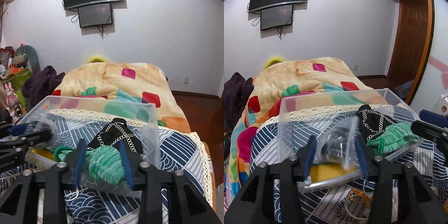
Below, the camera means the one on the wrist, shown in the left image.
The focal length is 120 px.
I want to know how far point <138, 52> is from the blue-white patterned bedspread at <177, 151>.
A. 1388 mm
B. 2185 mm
A
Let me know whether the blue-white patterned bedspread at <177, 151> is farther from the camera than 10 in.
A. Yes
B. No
B
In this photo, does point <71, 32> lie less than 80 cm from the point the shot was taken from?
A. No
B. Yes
A
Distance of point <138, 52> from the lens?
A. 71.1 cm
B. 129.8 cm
B
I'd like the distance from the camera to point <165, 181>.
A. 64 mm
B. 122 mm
A
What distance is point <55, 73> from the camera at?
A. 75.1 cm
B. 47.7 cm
A
